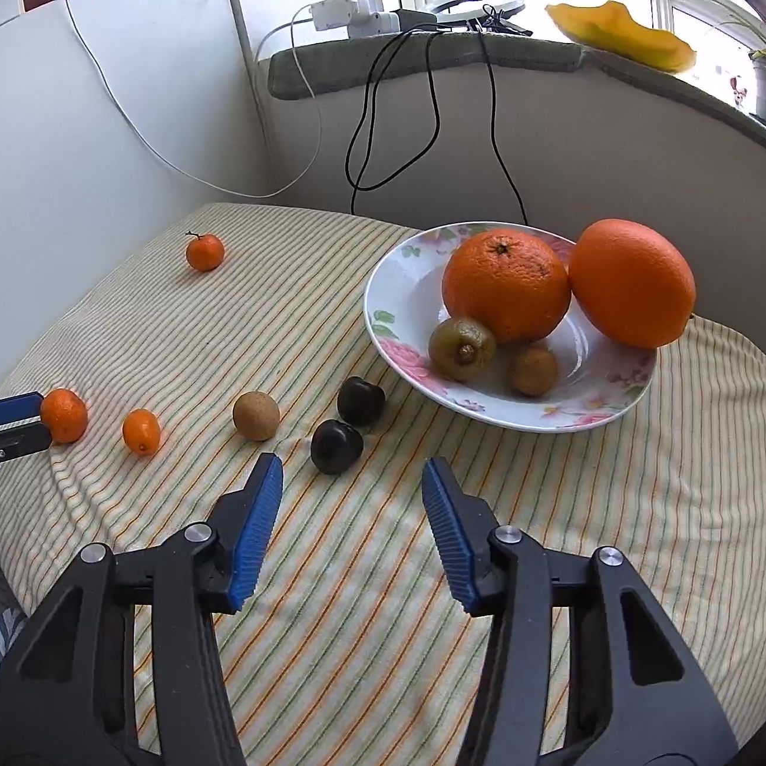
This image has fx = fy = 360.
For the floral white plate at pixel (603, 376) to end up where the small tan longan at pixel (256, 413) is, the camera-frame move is 18.5 cm to the left, 1.9 cm down and 1.8 cm forward.
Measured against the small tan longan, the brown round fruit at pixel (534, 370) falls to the right in the image.
